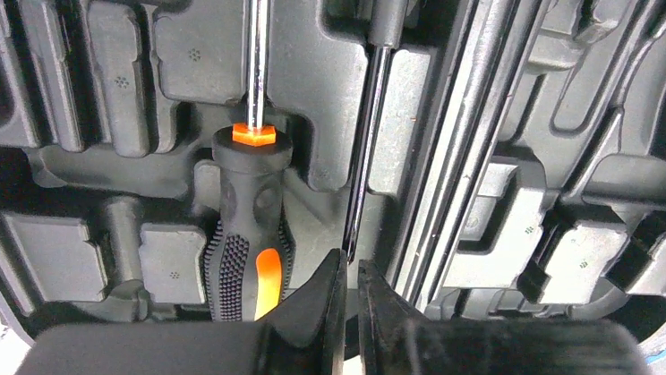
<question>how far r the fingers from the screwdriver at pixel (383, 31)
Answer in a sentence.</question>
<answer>The screwdriver at pixel (383, 31) is located 8.2 centimetres from the end effector's fingertips.</answer>
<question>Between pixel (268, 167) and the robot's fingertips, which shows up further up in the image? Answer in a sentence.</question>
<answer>Pixel (268, 167) is further up in the image.</answer>
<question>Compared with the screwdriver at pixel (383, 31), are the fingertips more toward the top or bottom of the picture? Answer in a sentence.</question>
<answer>The fingertips are nearer the bottom of the picture than the screwdriver at pixel (383, 31).</answer>
